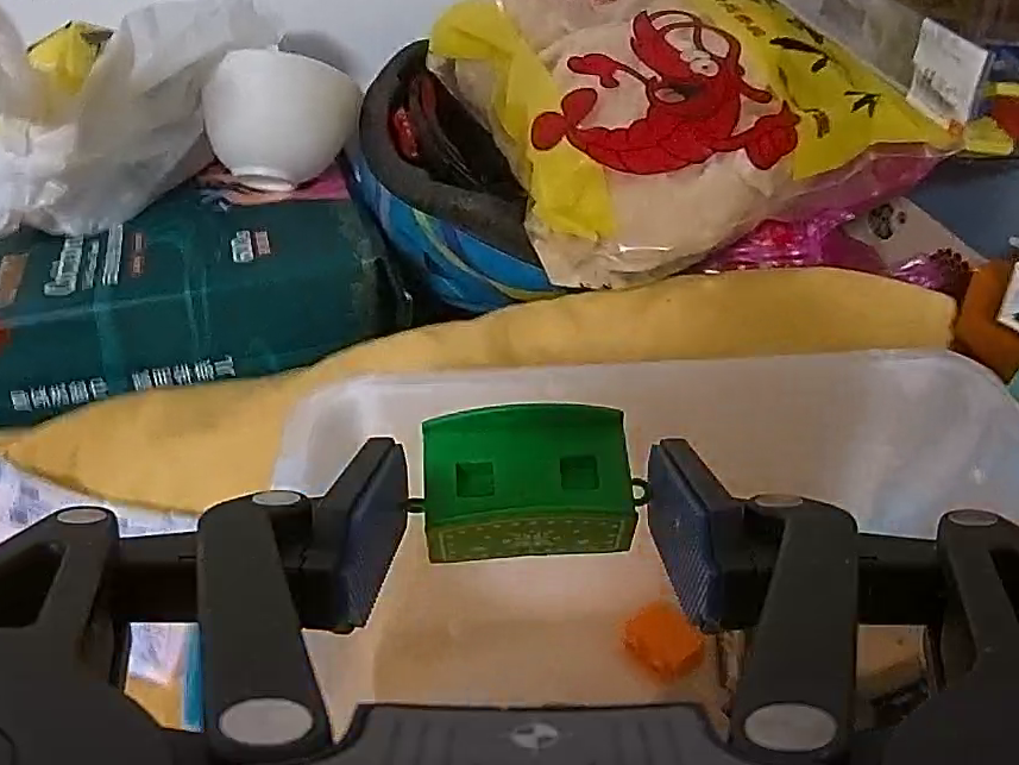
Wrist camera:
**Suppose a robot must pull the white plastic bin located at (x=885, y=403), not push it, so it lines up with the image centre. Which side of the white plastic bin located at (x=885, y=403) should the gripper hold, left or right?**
left

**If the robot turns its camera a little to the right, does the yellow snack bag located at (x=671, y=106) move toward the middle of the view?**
yes

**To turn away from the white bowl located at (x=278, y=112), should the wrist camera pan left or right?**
right

